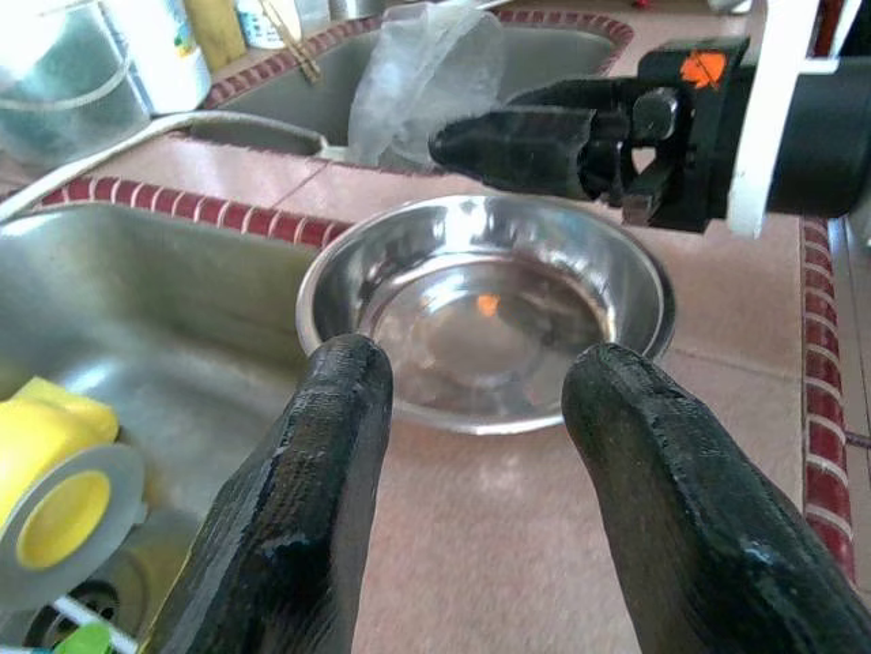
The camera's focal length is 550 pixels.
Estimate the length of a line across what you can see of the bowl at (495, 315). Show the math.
Real size: about 15.3 cm
Endpoints: (297, 315), (674, 315)
Size in pixels = 674 - 297 = 377 px
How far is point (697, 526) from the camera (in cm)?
5.9
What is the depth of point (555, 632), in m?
0.147
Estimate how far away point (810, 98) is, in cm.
15.0
